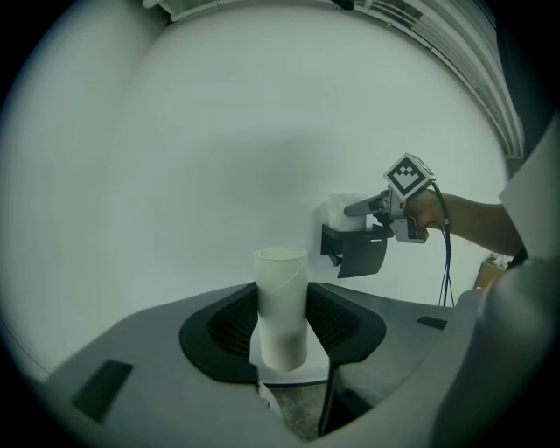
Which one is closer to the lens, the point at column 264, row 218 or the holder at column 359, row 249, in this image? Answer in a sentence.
The holder at column 359, row 249 sits closer.

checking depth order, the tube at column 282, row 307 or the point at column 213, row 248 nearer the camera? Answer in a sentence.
The tube at column 282, row 307 is closest.

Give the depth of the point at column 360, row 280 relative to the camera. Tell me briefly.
Around 15.7 inches.

